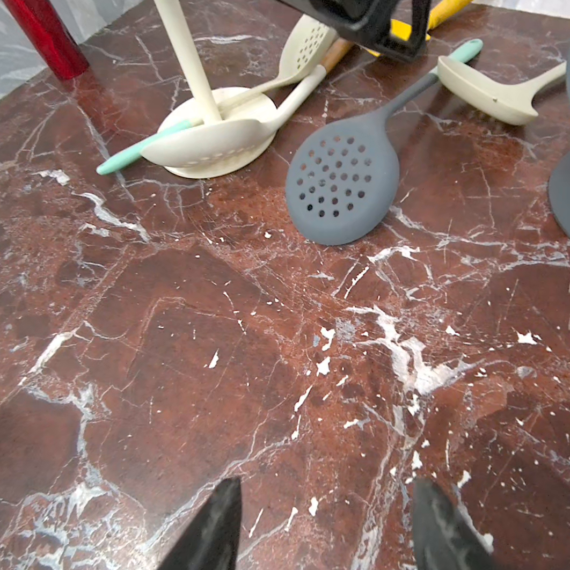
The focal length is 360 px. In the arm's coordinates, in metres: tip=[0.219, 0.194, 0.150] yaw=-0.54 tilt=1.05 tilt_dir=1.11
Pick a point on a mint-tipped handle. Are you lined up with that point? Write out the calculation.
Mint-tipped handle: pixel (129, 154)
Where the gripper would land if it went straight down: (356, 520)
Offset right in the image ≈ -0.226 m
Offset up in the image ≈ 0.307 m
Image right, in the arm's axes = (cos(yaw), sin(yaw)) = (cos(-0.54), sin(-0.54)) = (0.858, -0.514)
Image up, in the arm's axes = (-sin(yaw), cos(yaw)) = (0.514, 0.858)
Move = offset right × image right + offset up × image up = -0.226 × (0.858, -0.514) + 0.307 × (0.514, 0.858) = (-0.036, 0.380) m
New position = tip + move = (0.219, 0.194) + (-0.036, 0.380) = (0.183, 0.574) m
Distance to move = √((-0.036)² + 0.380²) = 0.382 m
Lined up (within 0.02 m)? 0.382 ≥ 0.02, so no
